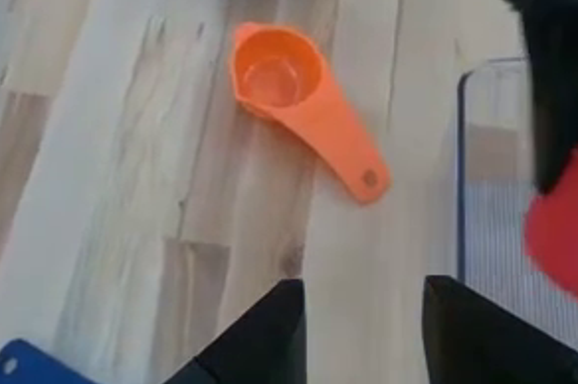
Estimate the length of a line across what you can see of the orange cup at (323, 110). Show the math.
Physical size: about 12.2 cm
Opposite edges: (233, 38), (383, 159)
Size in pixels = sqrt((383 - 233)^2 + (159 - 38)^2) = 193 px
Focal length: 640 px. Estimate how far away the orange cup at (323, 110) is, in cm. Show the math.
Depth = focal length * physical size / size in pixels = 640 * 12.2 / 193 = 40.5 cm
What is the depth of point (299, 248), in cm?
39.1
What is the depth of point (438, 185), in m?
0.42
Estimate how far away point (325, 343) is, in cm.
36.9
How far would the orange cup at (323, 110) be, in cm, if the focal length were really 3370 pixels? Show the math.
Depth = focal length * physical size / size in pixels = 3370 * 12.2 / 193 = 213.0 cm
